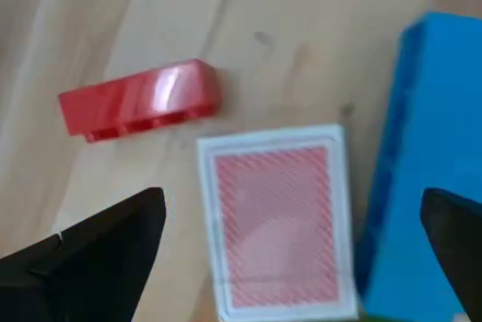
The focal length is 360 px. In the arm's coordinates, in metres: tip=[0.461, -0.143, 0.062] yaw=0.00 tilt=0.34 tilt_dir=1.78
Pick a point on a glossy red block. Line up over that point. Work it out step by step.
Glossy red block: pixel (140, 101)
Going straight down, the gripper lands at: (295, 183)
Error right in the image ≈ -0.067 m
Error up in the image ≈ 0.037 m
Image right, in the arm's axes = (cos(yaw), sin(yaw)) = (cos(0.00), sin(0.00)) = (1.000, 0.000)
Image up, in the arm's axes = (-sin(yaw), cos(yaw)) = (0.000, 1.000)
Move = error right * image right + error up * image up = -0.067 * (1.000, 0.000) + 0.037 * (0.000, 1.000) = (-0.067, 0.037) m
New position = tip + move = (0.461, -0.143) + (-0.067, 0.037) = (0.394, -0.106) m
Distance to move = sqrt((-0.067)^2 + 0.037^2) = 0.077 m
Lined up to begin with (within 0.02 m)? 0.077 >= 0.02, so no
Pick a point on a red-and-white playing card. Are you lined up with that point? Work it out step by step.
Red-and-white playing card: pixel (277, 221)
Going straight down, the gripper lands at: (295, 183)
Error right in the image ≈ -0.009 m
Error up in the image ≈ -0.018 m
Image right, in the arm's axes = (cos(yaw), sin(yaw)) = (cos(0.00), sin(0.00)) = (1.000, 0.000)
Image up, in the arm's axes = (-sin(yaw), cos(yaw)) = (0.000, 1.000)
Move = error right * image right + error up * image up = -0.009 * (1.000, 0.000) + (-0.018) * (0.000, 1.000) = (-0.009, -0.018) m
New position = tip + move = (0.461, -0.143) + (-0.009, -0.018) = (0.452, -0.161) m
Distance to move = sqrt((-0.009)^2 + (-0.018)^2) = 0.02012 m
Lined up (within 0.02 m)? 0.02012 >= 0.02, so no
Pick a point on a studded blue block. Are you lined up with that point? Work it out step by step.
Studded blue block: pixel (455, 152)
Going straight down, the gripper lands at: (295, 183)
Error right in the image ≈ 0.066 m
Error up in the image ≈ 0.015 m
Image right, in the arm's axes = (cos(yaw), sin(yaw)) = (cos(0.00), sin(0.00)) = (1.000, 0.000)
Image up, in the arm's axes = (-sin(yaw), cos(yaw)) = (0.000, 1.000)
Move = error right * image right + error up * image up = 0.066 * (1.000, 0.000) + 0.015 * (0.000, 1.000) = (0.066, 0.015) m
New position = tip + move = (0.461, -0.143) + (0.066, 0.015) = (0.527, -0.128) m
Distance to move = sqrt(0.066^2 + 0.015^2) = 0.068 m
Lined up (within 0.02 m)? 0.068 >= 0.02, so no
